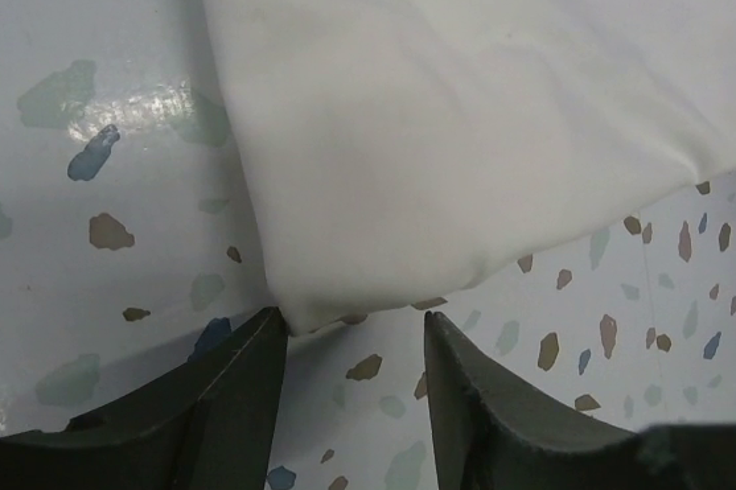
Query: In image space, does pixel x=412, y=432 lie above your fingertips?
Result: No.
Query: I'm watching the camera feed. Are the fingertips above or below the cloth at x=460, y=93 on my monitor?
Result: In the image, the fingertips are below the cloth at x=460, y=93.
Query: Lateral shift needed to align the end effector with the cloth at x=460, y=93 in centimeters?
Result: Just about 3.2cm right.
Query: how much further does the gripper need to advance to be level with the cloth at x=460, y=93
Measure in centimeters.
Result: Around 5.3cm to go.
